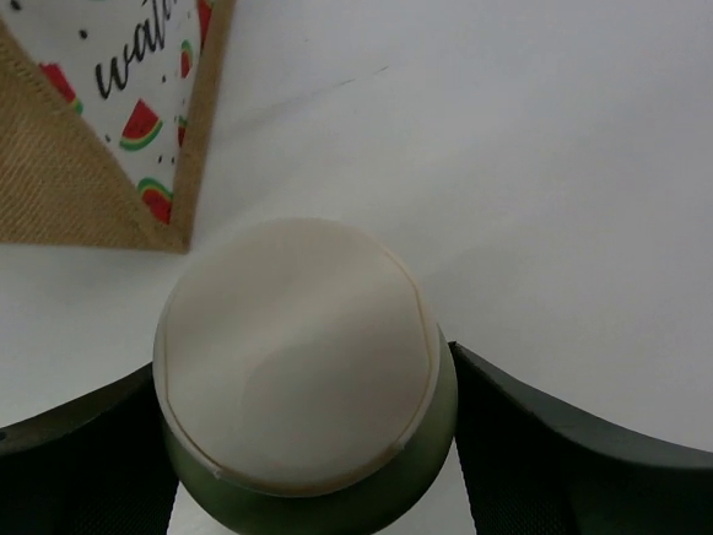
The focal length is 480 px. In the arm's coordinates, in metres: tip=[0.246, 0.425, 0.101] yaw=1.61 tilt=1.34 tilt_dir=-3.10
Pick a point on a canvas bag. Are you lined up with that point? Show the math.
Canvas bag: at (65, 124)
Spot straight below the gripper: (323, 351)
Gap right in the picture ≈ -0.094 m
Gap up in the picture ≈ 0.082 m
Picture right, in the arm's axes = (cos(yaw), sin(yaw)) = (cos(1.61), sin(1.61)) = (-0.039, 0.999)
Picture up, in the arm's axes = (-sin(yaw), cos(yaw)) = (-0.999, -0.039)
Move = gap right * picture right + gap up * picture up = -0.094 * (-0.039, 0.999) + 0.082 * (-0.999, -0.039) = (-0.078, -0.097) m
Goal = tip + move = (0.246, 0.425) + (-0.078, -0.097) = (0.168, 0.328) m
Length of the move = sqrt((-0.078)^2 + (-0.097)^2) = 0.124 m
Lined up (within 0.02 m)? 0.124 >= 0.02, so no
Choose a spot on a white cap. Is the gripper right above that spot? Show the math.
White cap: at (298, 369)
Spot straight below the gripper: (323, 351)
Gap right in the picture ≈ -0.003 m
Gap up in the picture ≈ -0.025 m
Picture right, in the arm's axes = (cos(yaw), sin(yaw)) = (cos(1.61), sin(1.61)) = (-0.039, 0.999)
Picture up, in the arm's axes = (-sin(yaw), cos(yaw)) = (-0.999, -0.039)
Move = gap right * picture right + gap up * picture up = -0.003 * (-0.039, 0.999) + (-0.025) * (-0.999, -0.039) = (0.025, -0.002) m
Goal = tip + move = (0.246, 0.425) + (0.025, -0.002) = (0.271, 0.423) m
Length of the move = sqrt(0.025^2 + (-0.002)^2) = 0.025 m
Lined up (within 0.02 m)? 0.025 >= 0.02, so no
